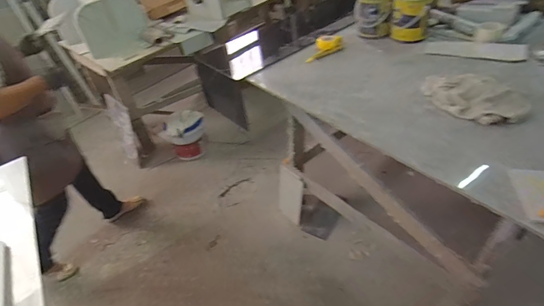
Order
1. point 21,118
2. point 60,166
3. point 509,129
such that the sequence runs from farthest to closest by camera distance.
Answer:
1. point 60,166
2. point 21,118
3. point 509,129

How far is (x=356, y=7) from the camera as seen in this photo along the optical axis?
57.08 inches

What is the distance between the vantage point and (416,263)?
135.9 cm

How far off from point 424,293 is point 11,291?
1.509m

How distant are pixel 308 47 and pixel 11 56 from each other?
47.51 inches

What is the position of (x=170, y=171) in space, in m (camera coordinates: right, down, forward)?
(-0.749, 0.136, 2.403)

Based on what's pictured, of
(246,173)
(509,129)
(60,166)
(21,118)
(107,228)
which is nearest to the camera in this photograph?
(509,129)

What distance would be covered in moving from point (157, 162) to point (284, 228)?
1.127 m

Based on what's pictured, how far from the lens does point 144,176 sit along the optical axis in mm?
2391

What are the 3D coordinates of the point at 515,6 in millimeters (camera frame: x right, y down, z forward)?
(957, -575, 1318)

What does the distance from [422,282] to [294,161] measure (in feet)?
2.628

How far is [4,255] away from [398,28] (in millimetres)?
1487

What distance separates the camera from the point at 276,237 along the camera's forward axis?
1.807m

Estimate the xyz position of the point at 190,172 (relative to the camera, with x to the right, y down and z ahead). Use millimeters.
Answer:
(-588, 143, 2357)

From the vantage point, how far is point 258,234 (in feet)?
6.056

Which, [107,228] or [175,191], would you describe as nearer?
[107,228]

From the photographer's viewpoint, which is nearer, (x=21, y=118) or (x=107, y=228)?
(x=21, y=118)

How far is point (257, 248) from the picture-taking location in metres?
1.764

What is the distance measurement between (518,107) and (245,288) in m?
1.292

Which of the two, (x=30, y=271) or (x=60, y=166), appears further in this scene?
(x=60, y=166)

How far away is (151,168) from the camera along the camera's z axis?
2.409 metres

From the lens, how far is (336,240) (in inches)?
68.45

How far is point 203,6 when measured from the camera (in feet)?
7.407
